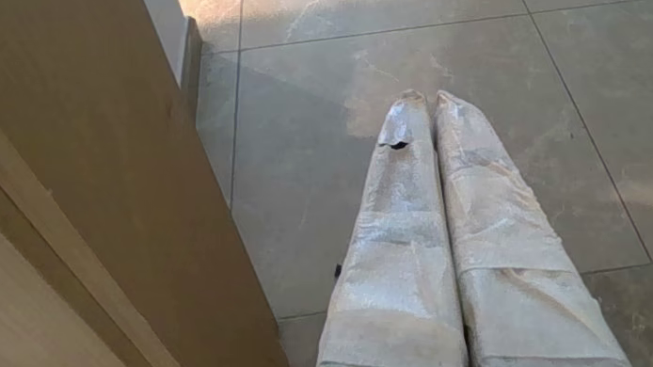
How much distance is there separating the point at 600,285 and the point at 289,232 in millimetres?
456

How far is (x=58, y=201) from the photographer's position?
0.275 metres

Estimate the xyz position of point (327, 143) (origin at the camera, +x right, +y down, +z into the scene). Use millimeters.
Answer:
(5, -70, 1054)

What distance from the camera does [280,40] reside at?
125.1 centimetres

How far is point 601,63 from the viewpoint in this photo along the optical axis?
110.1 cm

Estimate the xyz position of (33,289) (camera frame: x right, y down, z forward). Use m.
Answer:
(-0.132, 0.048, 0.292)

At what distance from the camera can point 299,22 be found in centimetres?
128.7

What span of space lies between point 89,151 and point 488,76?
3.034 feet

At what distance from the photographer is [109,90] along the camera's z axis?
13.54 inches

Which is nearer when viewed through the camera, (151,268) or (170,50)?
(151,268)

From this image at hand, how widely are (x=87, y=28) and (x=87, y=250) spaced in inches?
4.62

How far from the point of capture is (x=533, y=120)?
1032 millimetres

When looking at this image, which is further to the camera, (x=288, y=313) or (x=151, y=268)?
(x=288, y=313)

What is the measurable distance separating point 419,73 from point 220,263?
2.364 feet

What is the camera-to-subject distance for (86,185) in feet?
0.994

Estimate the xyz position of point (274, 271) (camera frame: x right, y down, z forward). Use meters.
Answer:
(-0.073, 0.127, 0.908)

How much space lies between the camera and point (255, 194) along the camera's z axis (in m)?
1.004

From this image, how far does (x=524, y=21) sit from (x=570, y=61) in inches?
5.92

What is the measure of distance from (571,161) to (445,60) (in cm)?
32.5

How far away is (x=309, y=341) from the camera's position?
83.3cm

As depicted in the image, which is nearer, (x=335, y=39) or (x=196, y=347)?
(x=196, y=347)

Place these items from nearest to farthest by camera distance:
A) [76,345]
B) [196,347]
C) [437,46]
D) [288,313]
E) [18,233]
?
1. [18,233]
2. [76,345]
3. [196,347]
4. [288,313]
5. [437,46]

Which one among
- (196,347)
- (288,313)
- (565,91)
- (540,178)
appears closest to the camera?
(196,347)
